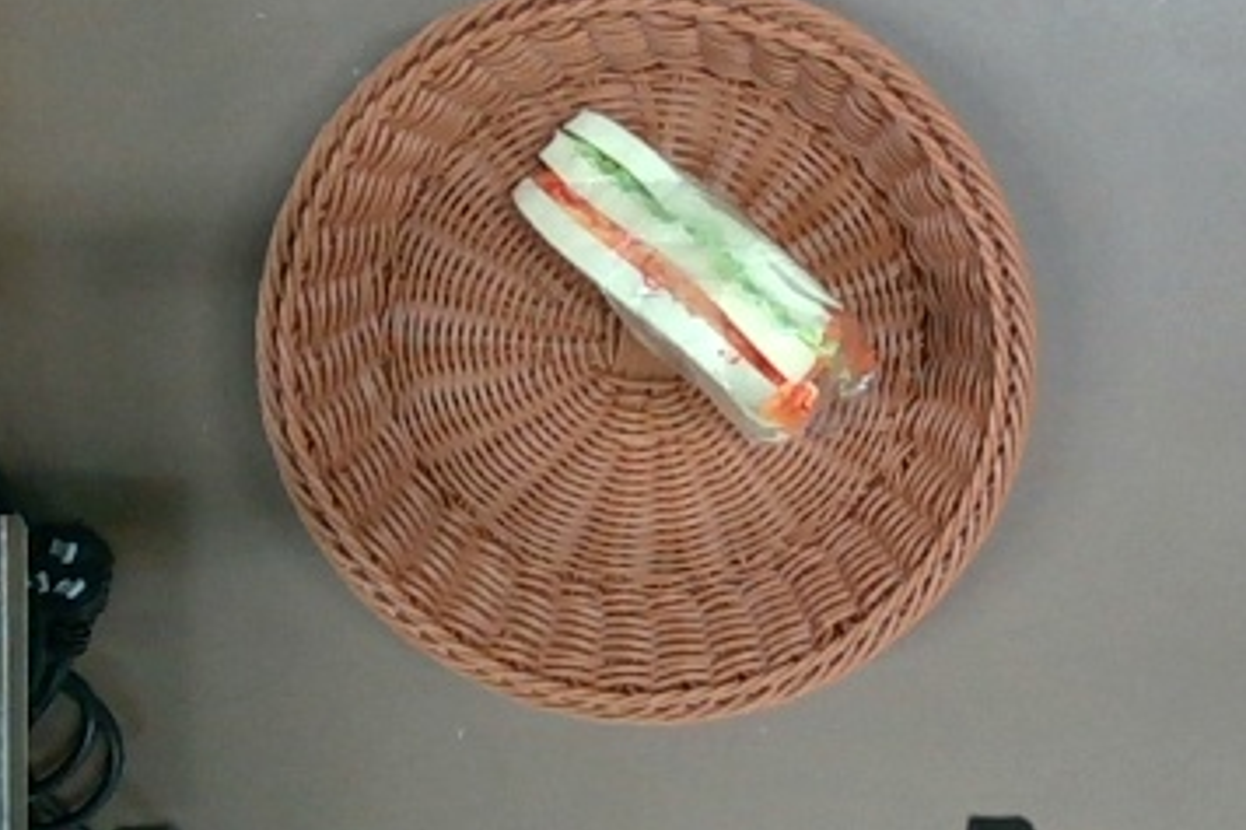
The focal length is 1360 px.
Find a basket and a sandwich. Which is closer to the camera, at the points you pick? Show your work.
Basket: pixel (390, 478), depth: about 54.6 cm
Sandwich: pixel (691, 271), depth: about 45.7 cm
Compare the depths: 45.7 < 54.6
Closer: sandwich
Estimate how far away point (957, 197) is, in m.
0.499
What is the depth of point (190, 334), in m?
0.557
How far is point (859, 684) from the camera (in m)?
0.597
